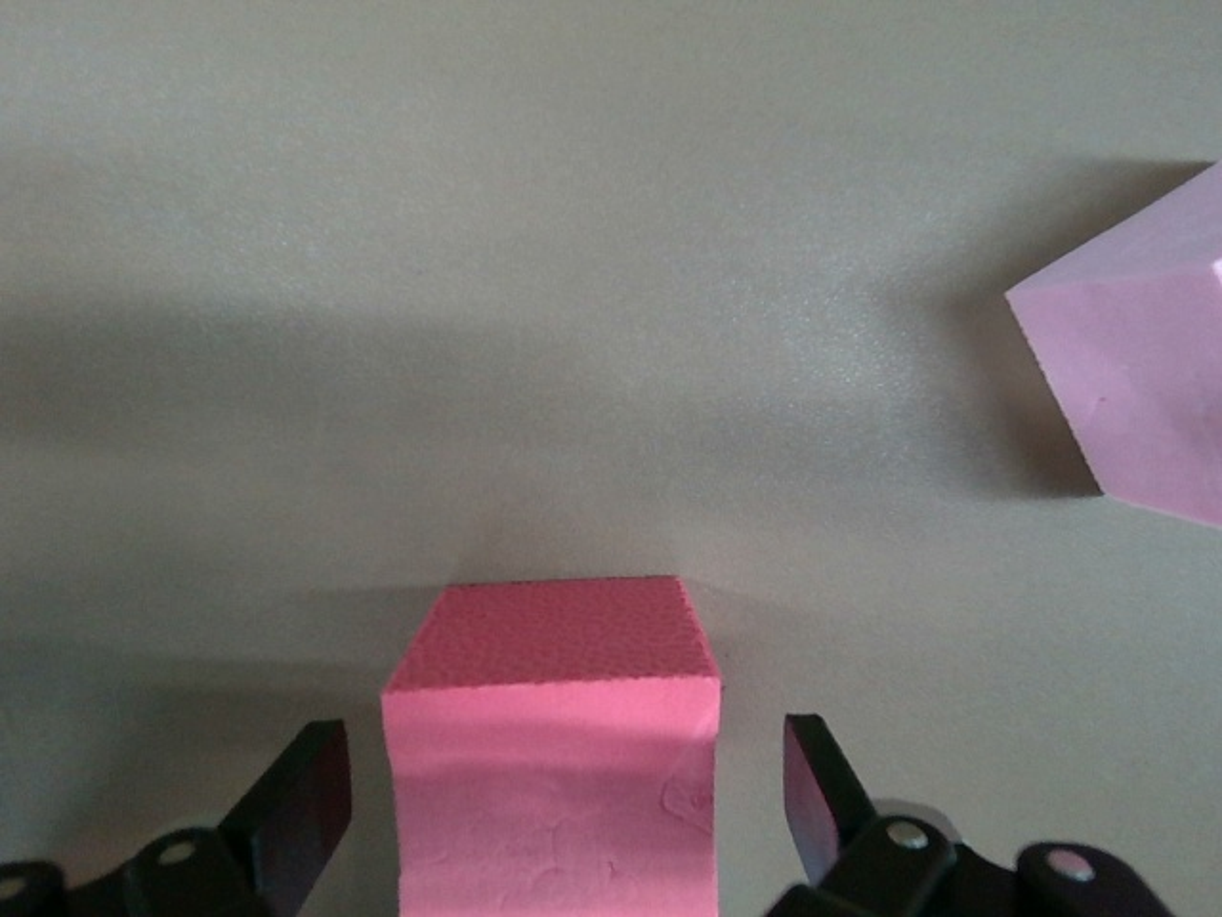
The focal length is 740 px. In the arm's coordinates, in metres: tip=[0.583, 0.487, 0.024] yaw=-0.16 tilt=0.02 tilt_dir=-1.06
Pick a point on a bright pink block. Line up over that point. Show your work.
Bright pink block: pixel (548, 707)
Going straight down, the gripper lands at: (566, 730)
Error right in the image ~ -0.001 m
Error up in the image ~ 0.022 m
Image right, in the arm's axes = (cos(yaw), sin(yaw)) = (cos(-0.16), sin(-0.16)) = (0.987, -0.159)
Image up, in the arm's axes = (-sin(yaw), cos(yaw)) = (0.159, 0.987)
Move = error right * image right + error up * image up = -0.001 * (0.987, -0.159) + 0.022 * (0.159, 0.987) = (0.003, 0.022) m
Goal = tip + move = (0.583, 0.487) + (0.003, 0.022) = (0.586, 0.509) m
Distance to move = sqrt(0.003**2 + 0.022**2) = 0.022 m
Lined up to begin with (within 0.02 m)? 0.022 >= 0.02, so no
